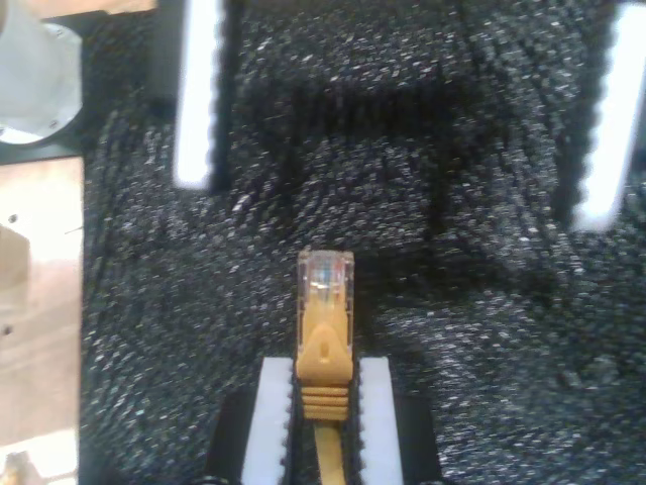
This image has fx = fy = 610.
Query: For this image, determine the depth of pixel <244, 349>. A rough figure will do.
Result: 45 cm.
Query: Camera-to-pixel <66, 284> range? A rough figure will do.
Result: 56 cm.
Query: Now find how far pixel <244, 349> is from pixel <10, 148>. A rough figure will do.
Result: 33 cm.
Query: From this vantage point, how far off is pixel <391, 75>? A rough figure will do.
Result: 47 cm.
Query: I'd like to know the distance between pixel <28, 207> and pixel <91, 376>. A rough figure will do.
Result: 21 cm.
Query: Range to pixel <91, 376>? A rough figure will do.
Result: 46 cm.
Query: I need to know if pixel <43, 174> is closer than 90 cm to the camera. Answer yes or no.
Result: Yes.
